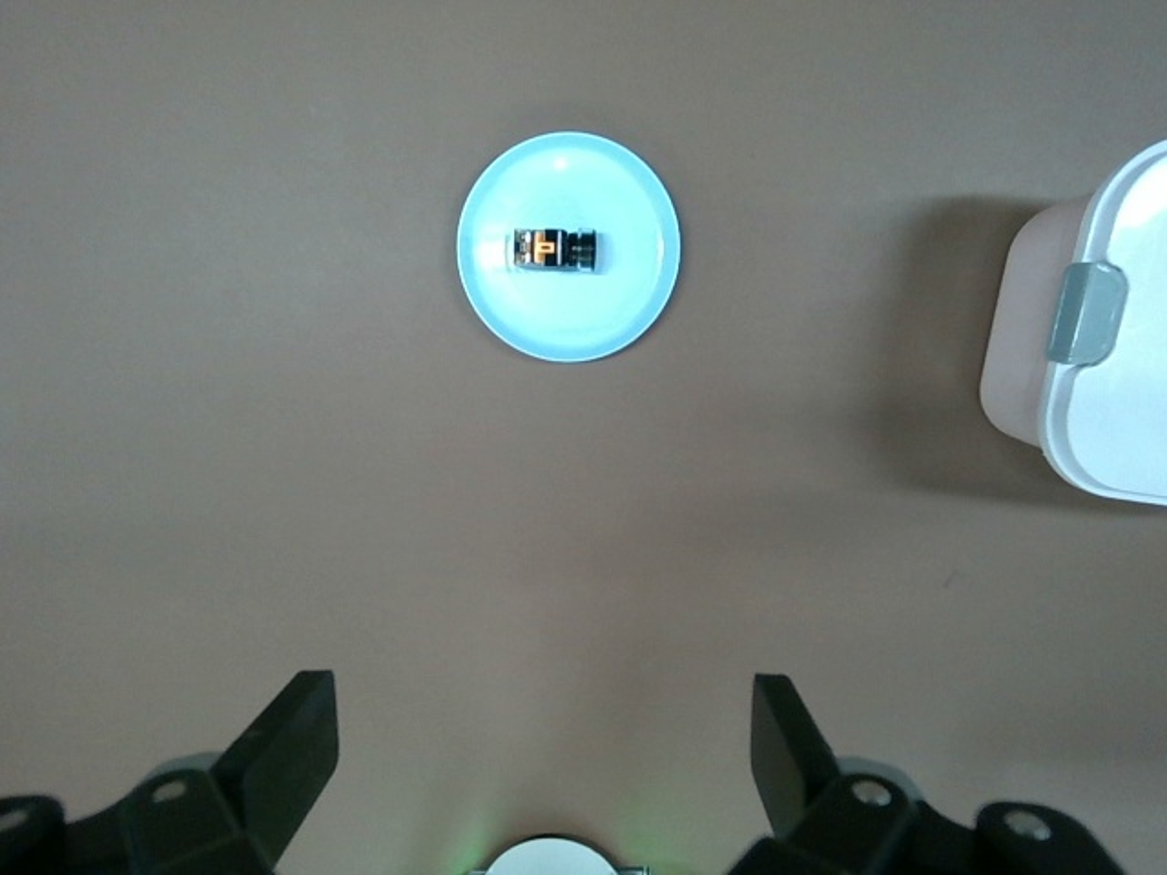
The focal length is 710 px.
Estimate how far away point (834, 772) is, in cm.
11.6
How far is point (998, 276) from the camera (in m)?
0.60
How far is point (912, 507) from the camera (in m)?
0.64
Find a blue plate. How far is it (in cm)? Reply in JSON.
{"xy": [566, 181], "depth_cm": 58.6}
